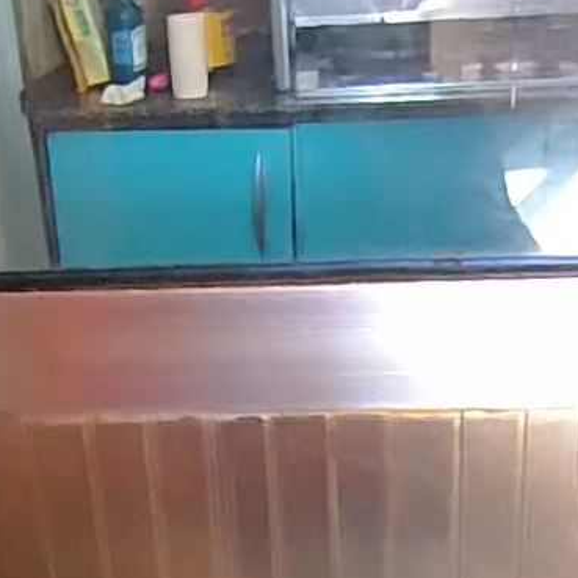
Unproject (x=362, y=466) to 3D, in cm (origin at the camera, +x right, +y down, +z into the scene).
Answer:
(3.5, 8.3, 42.5)

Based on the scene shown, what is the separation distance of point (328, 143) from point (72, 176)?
42.8 centimetres

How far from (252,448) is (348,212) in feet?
3.448

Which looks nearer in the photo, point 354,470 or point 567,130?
point 354,470

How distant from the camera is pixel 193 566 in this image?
0.451m

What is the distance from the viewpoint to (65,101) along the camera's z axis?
143.5 cm

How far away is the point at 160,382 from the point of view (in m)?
1.026

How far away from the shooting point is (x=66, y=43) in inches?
59.28

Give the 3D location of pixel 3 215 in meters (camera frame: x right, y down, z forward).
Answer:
(-0.481, -0.124, 1.468)

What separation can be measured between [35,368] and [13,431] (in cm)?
54.1

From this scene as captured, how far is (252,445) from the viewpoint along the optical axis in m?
0.420

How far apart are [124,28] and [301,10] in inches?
17.02

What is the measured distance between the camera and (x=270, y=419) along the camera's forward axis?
1.374 ft

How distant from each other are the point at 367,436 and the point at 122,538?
0.436ft

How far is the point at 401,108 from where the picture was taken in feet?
4.574

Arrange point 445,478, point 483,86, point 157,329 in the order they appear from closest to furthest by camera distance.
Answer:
point 445,478 → point 157,329 → point 483,86

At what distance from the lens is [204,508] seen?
1.428 feet

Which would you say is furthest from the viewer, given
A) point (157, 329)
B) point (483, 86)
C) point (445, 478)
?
point (483, 86)

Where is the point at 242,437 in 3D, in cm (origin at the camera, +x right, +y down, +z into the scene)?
(-2.2, 6.9, 41.9)

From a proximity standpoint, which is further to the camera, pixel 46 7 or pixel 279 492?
pixel 46 7

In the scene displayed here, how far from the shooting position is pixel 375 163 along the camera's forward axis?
1426 mm

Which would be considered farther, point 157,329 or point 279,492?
point 157,329

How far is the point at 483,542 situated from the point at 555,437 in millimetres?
64
